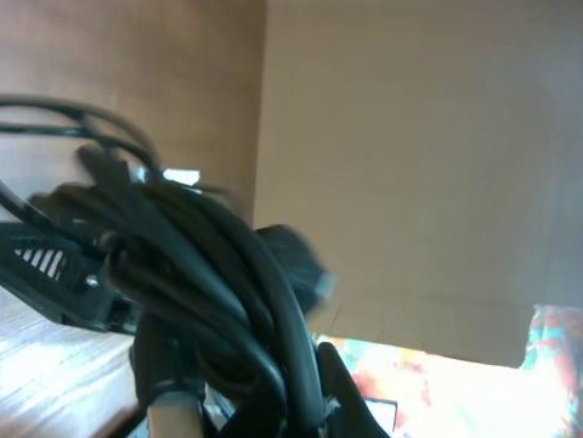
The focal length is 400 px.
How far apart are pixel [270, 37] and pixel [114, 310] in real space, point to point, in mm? around 792 mm
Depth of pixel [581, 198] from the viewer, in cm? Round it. around 78 cm
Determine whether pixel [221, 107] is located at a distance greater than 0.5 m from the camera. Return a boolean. true
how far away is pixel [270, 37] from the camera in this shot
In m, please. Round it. around 0.88 m
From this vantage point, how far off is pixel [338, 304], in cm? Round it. around 93 cm
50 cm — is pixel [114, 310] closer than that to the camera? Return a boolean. true
